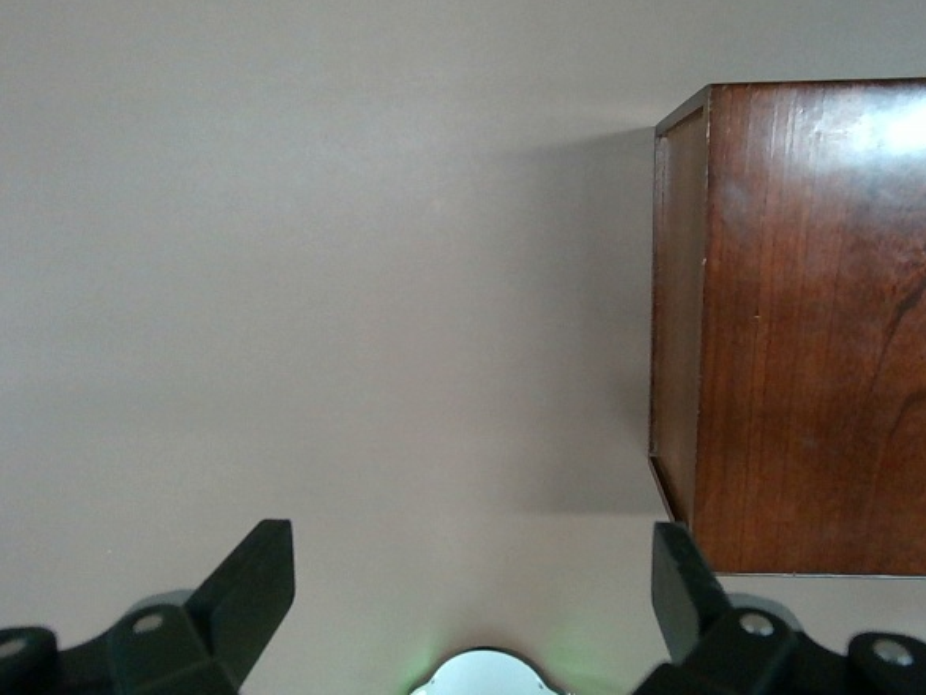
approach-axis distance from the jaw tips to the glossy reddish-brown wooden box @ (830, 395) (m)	0.25
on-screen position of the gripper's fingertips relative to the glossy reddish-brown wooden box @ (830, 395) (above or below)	below
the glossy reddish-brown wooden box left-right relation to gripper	right
